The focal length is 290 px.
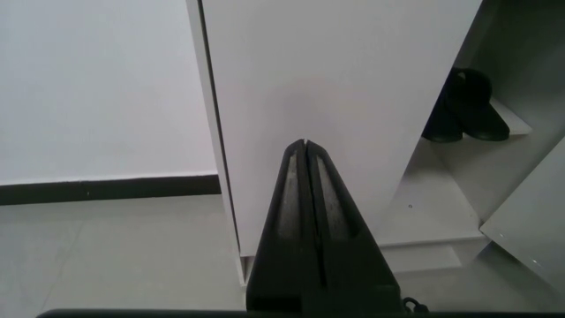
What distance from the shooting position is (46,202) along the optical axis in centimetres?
68.8

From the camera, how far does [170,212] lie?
2.241 ft

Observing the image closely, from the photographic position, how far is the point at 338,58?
0.803ft

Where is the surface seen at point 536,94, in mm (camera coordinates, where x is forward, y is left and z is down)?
(420, -373, -98)

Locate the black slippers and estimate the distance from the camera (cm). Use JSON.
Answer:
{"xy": [467, 105], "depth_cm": 44.2}

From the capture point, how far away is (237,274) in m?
0.59

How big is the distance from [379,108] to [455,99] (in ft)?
0.80

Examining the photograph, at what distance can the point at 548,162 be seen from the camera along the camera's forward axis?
15.36 inches

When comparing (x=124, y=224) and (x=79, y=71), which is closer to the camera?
(x=79, y=71)

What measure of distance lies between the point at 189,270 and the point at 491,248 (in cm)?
66.2

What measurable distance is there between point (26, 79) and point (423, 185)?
29.92 inches

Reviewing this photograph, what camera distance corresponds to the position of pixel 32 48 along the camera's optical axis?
461mm

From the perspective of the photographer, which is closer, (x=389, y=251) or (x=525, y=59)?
(x=525, y=59)

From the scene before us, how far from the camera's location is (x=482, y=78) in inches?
17.98

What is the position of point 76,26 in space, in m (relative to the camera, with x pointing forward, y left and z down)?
(0.444, 0.317, -0.209)

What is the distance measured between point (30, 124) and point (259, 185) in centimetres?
51.4

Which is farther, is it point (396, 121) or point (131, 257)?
point (131, 257)

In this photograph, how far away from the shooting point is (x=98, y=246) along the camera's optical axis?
2.046 ft
